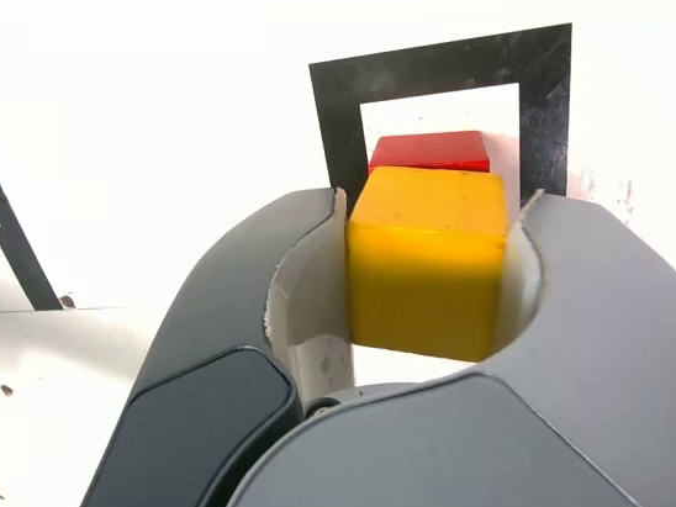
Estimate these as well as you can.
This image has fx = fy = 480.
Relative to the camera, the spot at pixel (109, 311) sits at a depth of 0.270 metres.
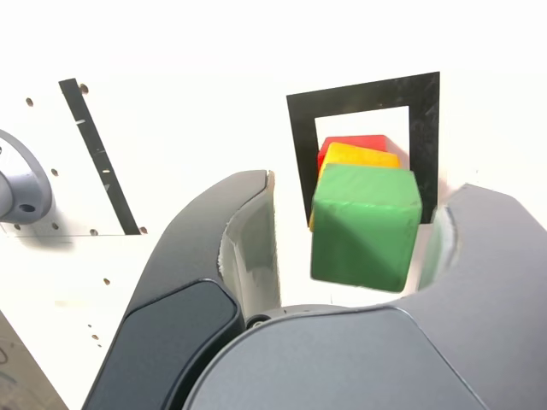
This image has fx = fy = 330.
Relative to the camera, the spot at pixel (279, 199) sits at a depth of 0.269 metres.
